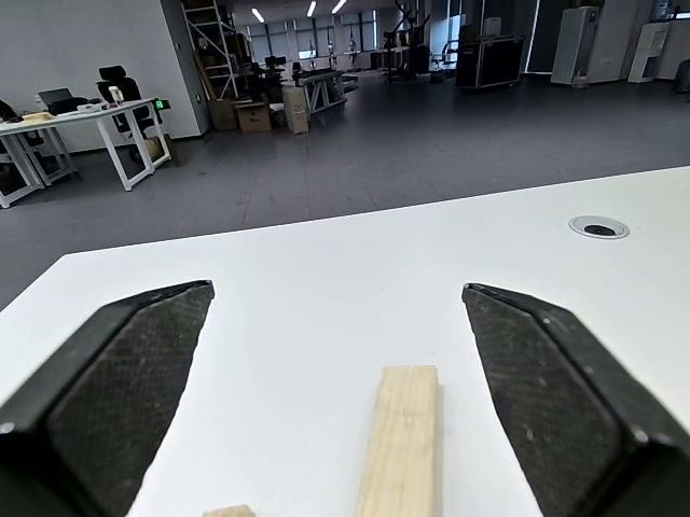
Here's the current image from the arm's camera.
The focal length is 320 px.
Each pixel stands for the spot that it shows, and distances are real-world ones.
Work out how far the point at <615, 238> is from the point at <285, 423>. 16.0 inches
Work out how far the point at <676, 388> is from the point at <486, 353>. 9.1 inches
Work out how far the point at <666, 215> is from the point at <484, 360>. 18.9 inches
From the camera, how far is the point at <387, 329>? 11.5 inches
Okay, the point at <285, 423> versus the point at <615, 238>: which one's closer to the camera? The point at <285, 423>
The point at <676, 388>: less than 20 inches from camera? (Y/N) Y
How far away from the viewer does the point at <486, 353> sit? 3.6 inches
